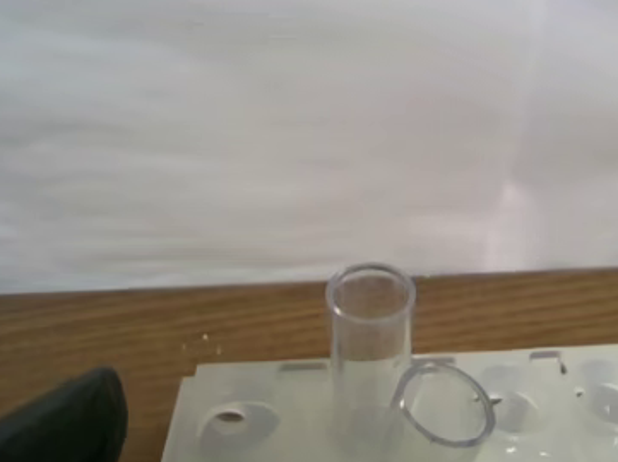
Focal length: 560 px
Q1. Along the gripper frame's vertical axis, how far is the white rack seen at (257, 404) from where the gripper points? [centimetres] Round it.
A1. down by 3 centimetres

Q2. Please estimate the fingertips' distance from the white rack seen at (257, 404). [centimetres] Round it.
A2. 5 centimetres

